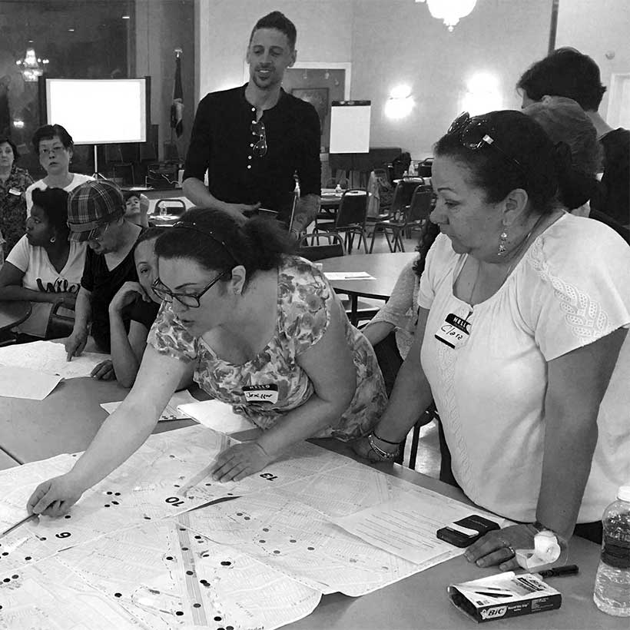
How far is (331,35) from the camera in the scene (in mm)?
11195

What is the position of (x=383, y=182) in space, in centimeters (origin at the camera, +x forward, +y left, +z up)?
(1043, -90, 173)

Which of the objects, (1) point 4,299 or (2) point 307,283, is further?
(1) point 4,299

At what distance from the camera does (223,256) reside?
1640 millimetres

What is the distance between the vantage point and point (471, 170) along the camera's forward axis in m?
1.43

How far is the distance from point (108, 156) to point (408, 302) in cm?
660

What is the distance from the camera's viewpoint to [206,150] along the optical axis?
130 inches

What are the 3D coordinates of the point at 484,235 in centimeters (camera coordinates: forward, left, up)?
(147, -31, 15)

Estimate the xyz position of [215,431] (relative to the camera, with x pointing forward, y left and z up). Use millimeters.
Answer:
(1954, 243, -285)

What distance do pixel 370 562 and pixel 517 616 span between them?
26 centimetres

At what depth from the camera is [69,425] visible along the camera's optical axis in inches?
79.1

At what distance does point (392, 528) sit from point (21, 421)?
1.06 meters

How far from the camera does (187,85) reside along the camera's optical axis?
30.3 feet

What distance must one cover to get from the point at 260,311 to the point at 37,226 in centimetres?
230

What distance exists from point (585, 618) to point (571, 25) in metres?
8.49

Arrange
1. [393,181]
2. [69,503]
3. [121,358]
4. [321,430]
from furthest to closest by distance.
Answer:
1. [393,181]
2. [121,358]
3. [321,430]
4. [69,503]

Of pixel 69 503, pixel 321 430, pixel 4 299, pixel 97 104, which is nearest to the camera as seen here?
pixel 69 503

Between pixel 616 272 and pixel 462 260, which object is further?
pixel 462 260

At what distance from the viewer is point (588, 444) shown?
1.38 meters

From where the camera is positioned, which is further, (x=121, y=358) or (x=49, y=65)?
(x=49, y=65)

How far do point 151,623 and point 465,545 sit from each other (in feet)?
1.82

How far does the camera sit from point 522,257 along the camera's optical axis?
58.0 inches

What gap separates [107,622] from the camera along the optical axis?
1.16 metres
